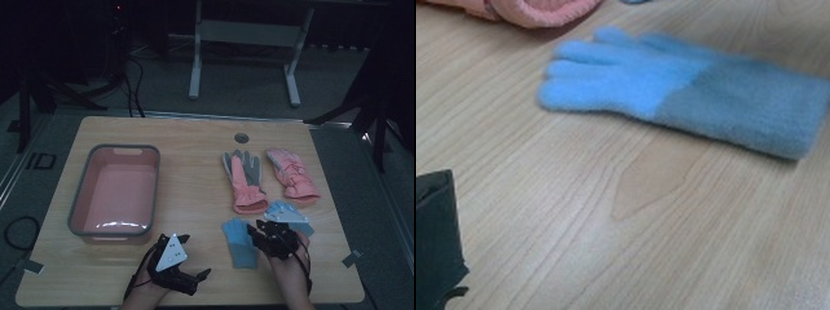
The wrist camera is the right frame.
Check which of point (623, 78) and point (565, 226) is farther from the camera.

point (623, 78)

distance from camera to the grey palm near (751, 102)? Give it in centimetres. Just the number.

18.6

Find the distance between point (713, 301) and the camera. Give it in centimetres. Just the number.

13.0

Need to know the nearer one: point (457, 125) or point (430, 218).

point (430, 218)

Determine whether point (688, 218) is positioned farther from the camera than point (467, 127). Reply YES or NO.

NO

